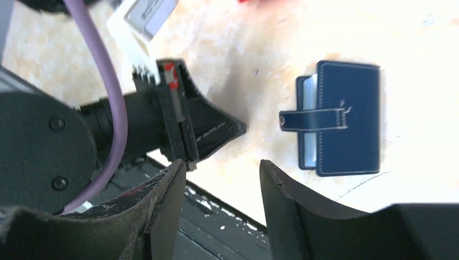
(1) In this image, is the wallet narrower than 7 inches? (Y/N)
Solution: Y.
